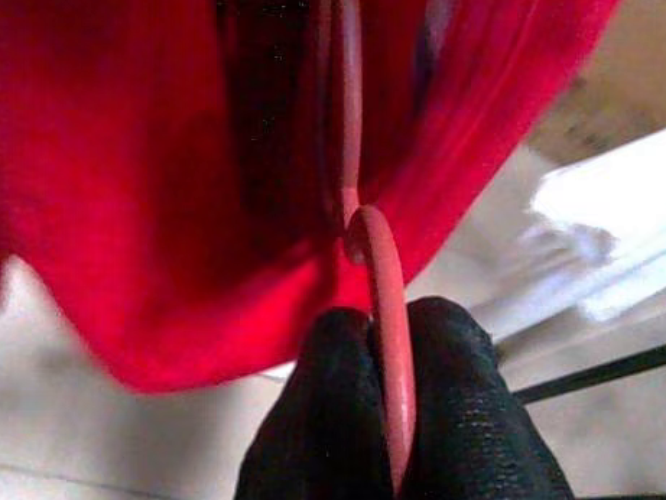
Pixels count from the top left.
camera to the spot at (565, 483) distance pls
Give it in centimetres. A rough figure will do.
Close to 6 centimetres.

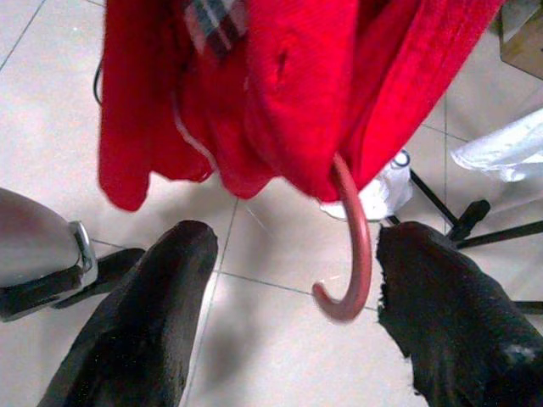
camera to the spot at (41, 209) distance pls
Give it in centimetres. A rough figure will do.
Close to 33 centimetres.

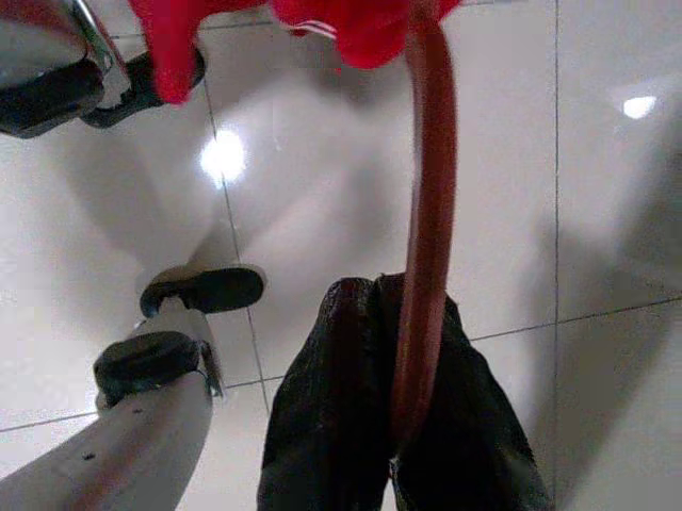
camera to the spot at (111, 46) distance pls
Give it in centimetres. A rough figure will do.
Close to 36 centimetres.

